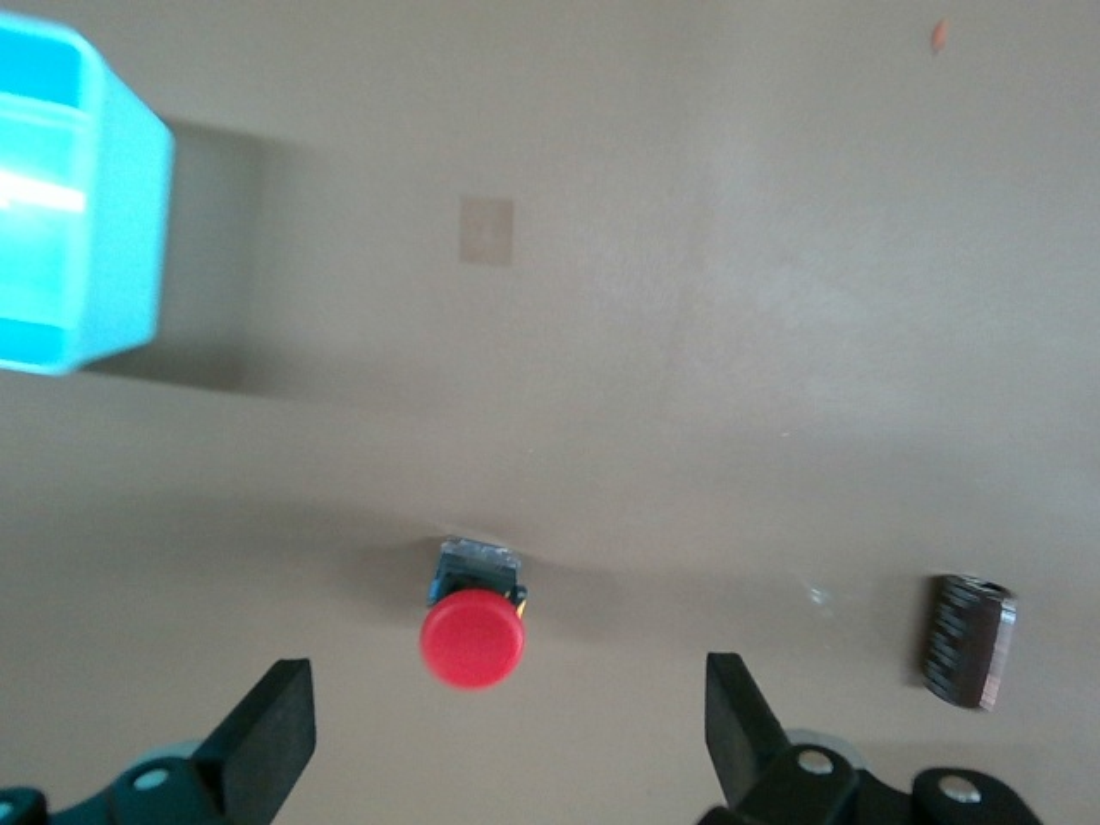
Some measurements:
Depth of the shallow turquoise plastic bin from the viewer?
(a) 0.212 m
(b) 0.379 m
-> (a) 0.212 m
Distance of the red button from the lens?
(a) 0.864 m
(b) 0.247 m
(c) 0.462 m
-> (b) 0.247 m
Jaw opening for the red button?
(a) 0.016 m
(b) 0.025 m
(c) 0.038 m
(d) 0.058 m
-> (c) 0.038 m
